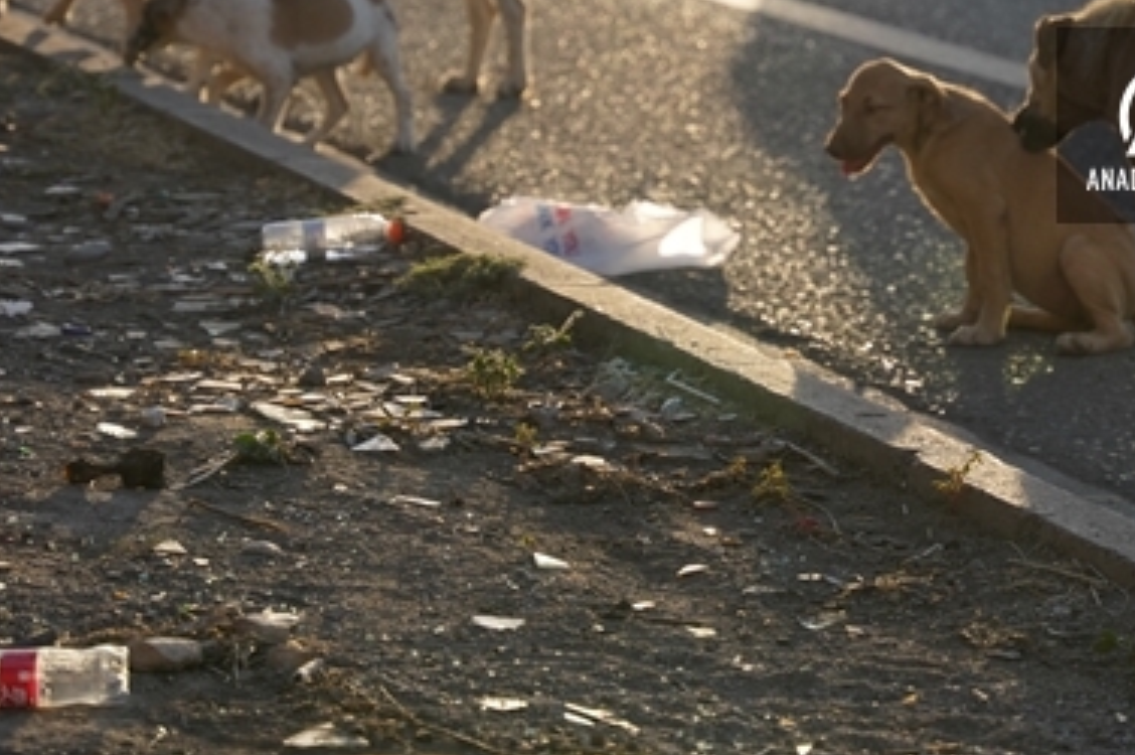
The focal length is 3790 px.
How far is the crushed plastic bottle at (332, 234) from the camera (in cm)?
709.4
